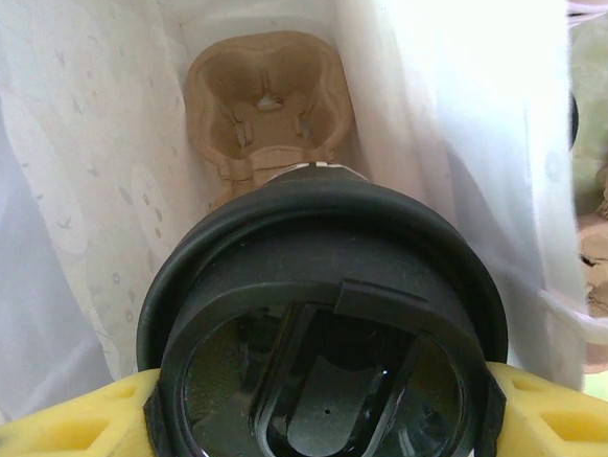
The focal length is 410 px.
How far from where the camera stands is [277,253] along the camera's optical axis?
8.1cm

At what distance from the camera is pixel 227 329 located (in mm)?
79

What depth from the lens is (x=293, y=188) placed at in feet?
0.280

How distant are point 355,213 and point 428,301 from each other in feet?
0.078

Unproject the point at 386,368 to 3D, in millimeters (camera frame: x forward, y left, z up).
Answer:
(80, -16, -28)

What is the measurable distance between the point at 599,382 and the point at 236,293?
1.436ft

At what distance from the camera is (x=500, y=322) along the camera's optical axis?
0.093m

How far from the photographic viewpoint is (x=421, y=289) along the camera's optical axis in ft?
0.253

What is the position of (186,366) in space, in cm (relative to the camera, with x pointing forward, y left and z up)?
(7.9, 2.3, -2.7)

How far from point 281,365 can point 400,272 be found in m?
0.030

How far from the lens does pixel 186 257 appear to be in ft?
0.290

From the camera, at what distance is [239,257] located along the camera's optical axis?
0.274ft

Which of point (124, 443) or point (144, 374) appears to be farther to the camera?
point (144, 374)

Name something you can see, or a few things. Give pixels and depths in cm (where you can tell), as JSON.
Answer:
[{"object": "coffee", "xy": [314, 325], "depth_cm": 7.8}, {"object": "carrier", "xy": [267, 100]}, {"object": "bag", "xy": [63, 199]}]

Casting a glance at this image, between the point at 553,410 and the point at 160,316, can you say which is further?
the point at 160,316

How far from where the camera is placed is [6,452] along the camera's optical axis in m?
0.062
